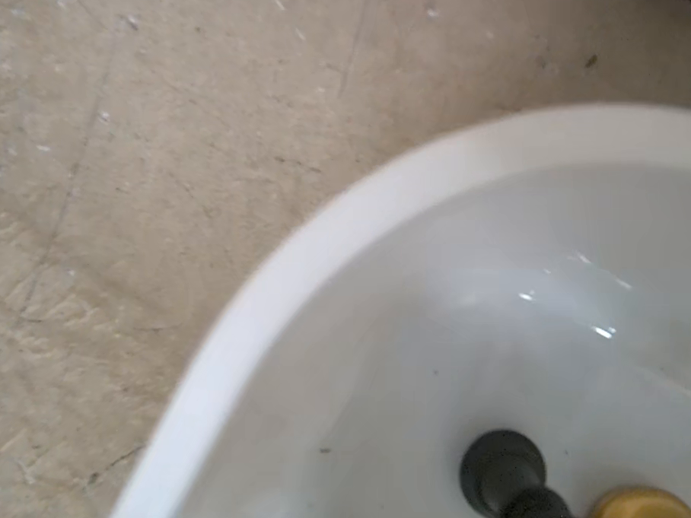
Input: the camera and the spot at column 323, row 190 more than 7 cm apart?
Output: yep
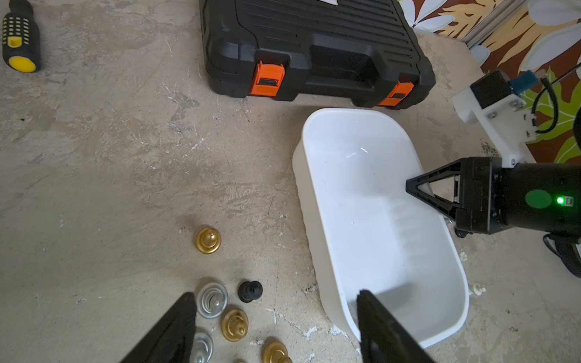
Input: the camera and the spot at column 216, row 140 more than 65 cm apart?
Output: nope
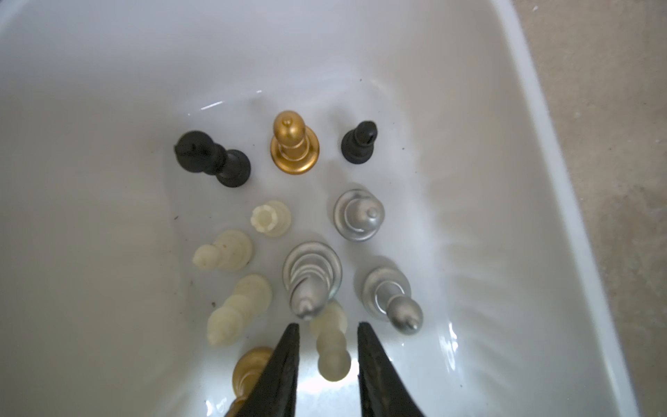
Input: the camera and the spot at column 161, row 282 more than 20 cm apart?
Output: nope
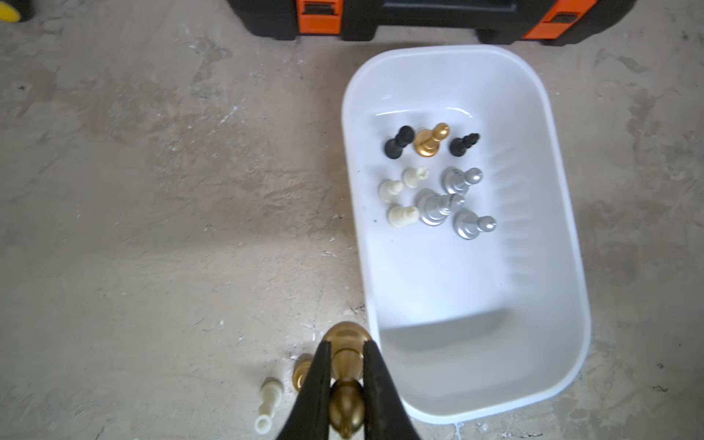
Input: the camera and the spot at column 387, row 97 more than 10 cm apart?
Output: yep
